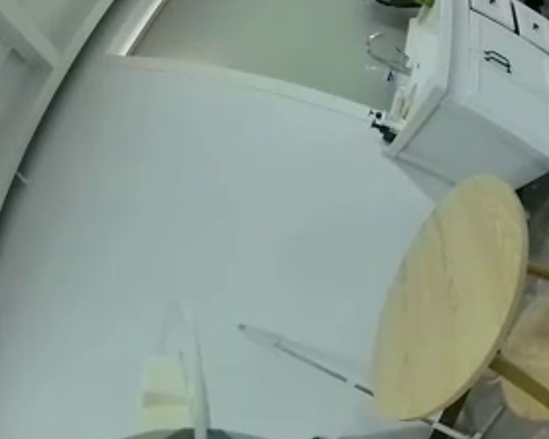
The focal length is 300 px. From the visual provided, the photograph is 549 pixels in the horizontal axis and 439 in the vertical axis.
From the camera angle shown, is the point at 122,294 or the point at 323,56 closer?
the point at 122,294

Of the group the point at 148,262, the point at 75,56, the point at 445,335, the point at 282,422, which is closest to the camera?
the point at 445,335

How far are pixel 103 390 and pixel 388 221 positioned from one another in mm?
1551

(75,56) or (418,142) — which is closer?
(418,142)

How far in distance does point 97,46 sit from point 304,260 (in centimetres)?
186.2

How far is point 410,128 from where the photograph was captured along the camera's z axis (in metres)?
1.179

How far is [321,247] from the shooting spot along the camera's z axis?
128.6cm

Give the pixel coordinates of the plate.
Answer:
[195, 378]

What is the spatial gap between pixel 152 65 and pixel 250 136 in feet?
2.512

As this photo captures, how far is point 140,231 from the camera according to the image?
1314 mm

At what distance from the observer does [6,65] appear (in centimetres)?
123.5

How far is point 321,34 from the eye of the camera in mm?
1751

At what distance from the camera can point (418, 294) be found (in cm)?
71.1

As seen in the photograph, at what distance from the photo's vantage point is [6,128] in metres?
1.330

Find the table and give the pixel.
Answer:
[455,290]

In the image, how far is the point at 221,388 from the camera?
112.1 cm

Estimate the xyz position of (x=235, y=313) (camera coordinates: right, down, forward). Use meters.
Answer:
(-0.161, 0.400, 1.211)

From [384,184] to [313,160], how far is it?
1.083ft

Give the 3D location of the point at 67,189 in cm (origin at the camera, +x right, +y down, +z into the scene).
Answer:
(-109.9, -20.9, 138.8)
